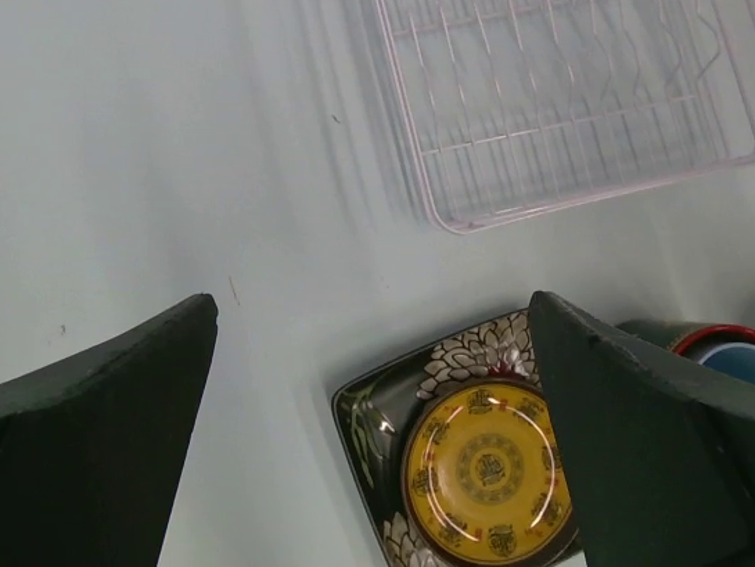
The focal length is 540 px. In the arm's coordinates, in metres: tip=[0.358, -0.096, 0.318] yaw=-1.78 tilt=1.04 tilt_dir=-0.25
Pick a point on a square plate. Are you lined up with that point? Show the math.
Square plate: pixel (377, 408)
Where the gripper would land if lowered vertically: (352, 316)
Gap right in the picture: about 0.019 m
Gap up in the picture: about -0.073 m
Picture right, in the arm's axes = (cos(yaw), sin(yaw)) = (cos(-1.78), sin(-1.78)) = (-0.208, -0.978)
Picture up, in the arm's axes = (-sin(yaw), cos(yaw)) = (0.978, -0.208)
Move = gap right * picture right + gap up * picture up = 0.019 * (-0.208, -0.978) + (-0.073) * (0.978, -0.208) = (-0.075, -0.003) m
Target = tip + move = (0.358, -0.096) + (-0.075, -0.003) = (0.283, -0.099) m
Length of the move = sqrt((-0.075)^2 + (-0.003)^2) = 0.075 m
Lined up (within 0.02 m)? 0.075 >= 0.02, so no
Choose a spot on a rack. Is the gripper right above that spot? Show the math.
Rack: pixel (561, 67)
Where the gripper would land if lowered vertically: (352, 316)
Gap right in the picture: about 0.192 m
Gap up in the picture: about 0.223 m
Picture right, in the arm's axes = (cos(yaw), sin(yaw)) = (cos(-1.78), sin(-1.78)) = (-0.208, -0.978)
Picture up, in the arm's axes = (-sin(yaw), cos(yaw)) = (0.978, -0.208)
Move = gap right * picture right + gap up * picture up = 0.192 * (-0.208, -0.978) + 0.223 * (0.978, -0.208) = (0.178, -0.234) m
Target = tip + move = (0.358, -0.096) + (0.178, -0.234) = (0.536, -0.330) m
Length of the move = sqrt(0.178^2 + (-0.234)^2) = 0.294 m
Lined up (within 0.02 m)? 0.294 >= 0.02, so no
